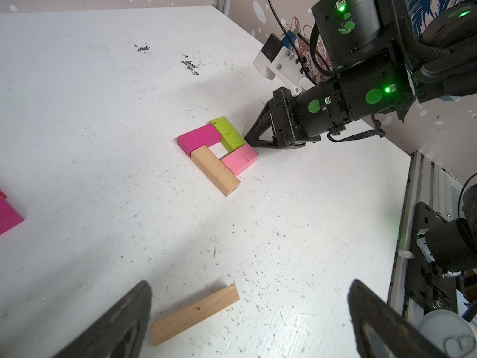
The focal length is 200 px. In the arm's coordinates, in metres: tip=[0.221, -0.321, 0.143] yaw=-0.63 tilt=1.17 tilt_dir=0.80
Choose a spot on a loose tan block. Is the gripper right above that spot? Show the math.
Loose tan block: pixel (194, 312)
Where the gripper would land: (209, 316)
Gap right in the image: about -0.013 m
Gap up in the image: about 0.001 m
Image right, in the arm's axes = (cos(yaw), sin(yaw)) = (cos(-0.63), sin(-0.63)) = (0.808, -0.589)
Image up, in the arm's axes = (-sin(yaw), cos(yaw)) = (0.589, 0.808)
Move = gap right * image right + gap up * image up = -0.013 * (0.808, -0.589) + 0.001 * (0.589, 0.808) = (-0.010, 0.008) m
Goal = tip + move = (0.221, -0.321) + (-0.010, 0.008) = (0.211, -0.313) m
Length of the move = sqrt((-0.010)^2 + 0.008^2) = 0.013 m
Lined up (within 0.02 m)? 0.013 < 0.02, so yes
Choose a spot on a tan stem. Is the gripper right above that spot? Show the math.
Tan stem: pixel (215, 170)
Where the gripper would land: (209, 316)
Gap right in the image: about -0.010 m (measured parallel to the ground, though from here the point appears right of the landing spot)
Gap up in the image: about 0.156 m
Image right, in the arm's axes = (cos(yaw), sin(yaw)) = (cos(-0.63), sin(-0.63)) = (0.808, -0.589)
Image up, in the arm's axes = (-sin(yaw), cos(yaw)) = (0.589, 0.808)
Move = gap right * image right + gap up * image up = -0.010 * (0.808, -0.589) + 0.156 * (0.589, 0.808) = (0.084, 0.132) m
Goal = tip + move = (0.221, -0.321) + (0.084, 0.132) = (0.305, -0.189) m
Length of the move = sqrt(0.084^2 + 0.132^2) = 0.156 m
Lined up (within 0.02 m)? 0.156 >= 0.02, so no
